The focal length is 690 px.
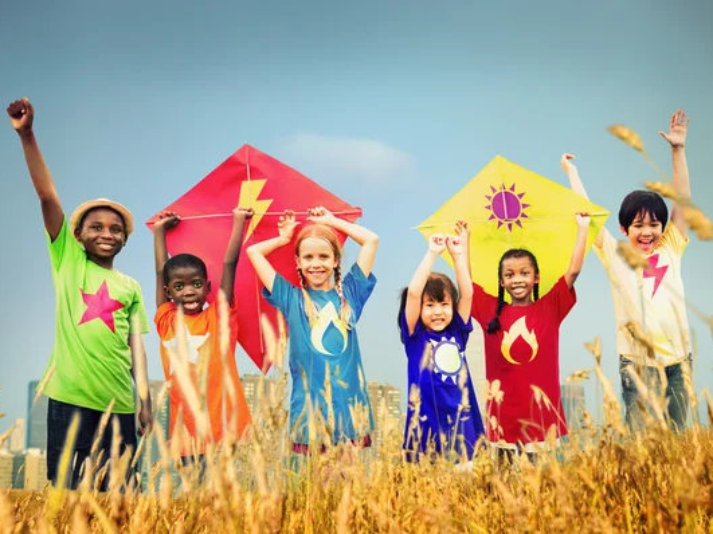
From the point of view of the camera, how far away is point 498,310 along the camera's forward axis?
5.32 meters

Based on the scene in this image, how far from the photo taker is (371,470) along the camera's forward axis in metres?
2.21

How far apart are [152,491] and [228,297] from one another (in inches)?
146

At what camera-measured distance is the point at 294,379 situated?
480cm

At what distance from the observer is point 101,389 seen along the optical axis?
14.5 ft

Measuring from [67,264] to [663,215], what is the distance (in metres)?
4.45

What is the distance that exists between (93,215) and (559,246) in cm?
358

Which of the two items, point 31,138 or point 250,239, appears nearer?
point 31,138

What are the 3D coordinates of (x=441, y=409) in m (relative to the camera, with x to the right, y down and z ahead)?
(0.57, 0.97, 4.68)

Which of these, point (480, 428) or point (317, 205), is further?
point (317, 205)

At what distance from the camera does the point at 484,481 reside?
2.34 m

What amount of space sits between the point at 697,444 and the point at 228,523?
99cm

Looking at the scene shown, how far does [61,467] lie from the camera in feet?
2.72

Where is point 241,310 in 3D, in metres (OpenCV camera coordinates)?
(-0.95, 0.36, 5.69)

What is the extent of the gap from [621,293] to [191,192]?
4.81 m

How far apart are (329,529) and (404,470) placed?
64cm

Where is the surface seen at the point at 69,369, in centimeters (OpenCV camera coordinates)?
(-181, 65, 437)

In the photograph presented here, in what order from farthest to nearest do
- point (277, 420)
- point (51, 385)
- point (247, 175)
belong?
point (247, 175) > point (51, 385) > point (277, 420)

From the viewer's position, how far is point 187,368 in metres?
0.93

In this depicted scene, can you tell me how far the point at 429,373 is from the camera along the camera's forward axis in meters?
4.74

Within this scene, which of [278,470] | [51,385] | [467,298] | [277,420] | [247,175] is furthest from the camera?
[247,175]

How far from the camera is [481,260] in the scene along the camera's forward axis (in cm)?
568

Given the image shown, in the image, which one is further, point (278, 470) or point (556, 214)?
point (556, 214)
